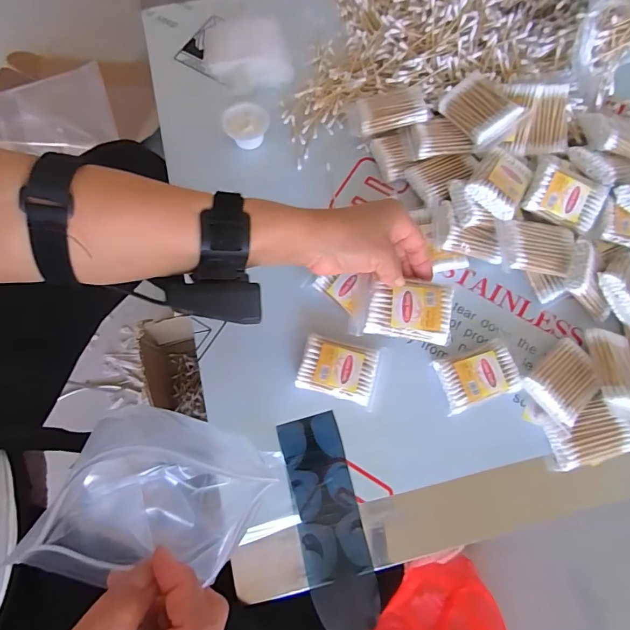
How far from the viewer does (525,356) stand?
0.438 m

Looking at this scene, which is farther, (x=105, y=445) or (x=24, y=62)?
(x=24, y=62)

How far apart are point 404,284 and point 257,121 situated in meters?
0.270

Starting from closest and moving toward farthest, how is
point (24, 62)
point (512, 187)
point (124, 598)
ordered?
point (124, 598) < point (512, 187) < point (24, 62)

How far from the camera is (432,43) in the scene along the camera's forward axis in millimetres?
489

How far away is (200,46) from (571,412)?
618 millimetres

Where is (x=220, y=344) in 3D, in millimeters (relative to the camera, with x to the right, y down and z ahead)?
(-100, 32, 439)

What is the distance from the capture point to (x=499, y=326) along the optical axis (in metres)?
0.447

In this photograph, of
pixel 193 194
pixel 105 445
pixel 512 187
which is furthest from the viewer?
pixel 512 187

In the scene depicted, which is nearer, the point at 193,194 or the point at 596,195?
the point at 193,194

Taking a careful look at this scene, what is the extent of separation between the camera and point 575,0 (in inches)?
18.19

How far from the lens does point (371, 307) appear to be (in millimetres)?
373

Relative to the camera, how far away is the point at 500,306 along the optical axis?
45.2cm

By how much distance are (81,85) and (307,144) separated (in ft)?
2.627

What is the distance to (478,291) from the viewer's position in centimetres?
45.8

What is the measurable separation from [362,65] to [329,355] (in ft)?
1.214

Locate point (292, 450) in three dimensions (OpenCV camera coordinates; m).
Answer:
(-0.023, 0.134, 0.409)

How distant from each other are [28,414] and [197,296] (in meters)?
0.205

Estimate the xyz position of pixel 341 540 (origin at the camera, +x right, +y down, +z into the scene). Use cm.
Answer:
(2.4, 20.9, 38.4)

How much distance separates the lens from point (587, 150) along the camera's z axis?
17.61 inches

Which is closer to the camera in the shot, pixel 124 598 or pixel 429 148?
pixel 124 598

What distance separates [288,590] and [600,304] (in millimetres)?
412

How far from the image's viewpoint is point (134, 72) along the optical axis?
3.466 feet
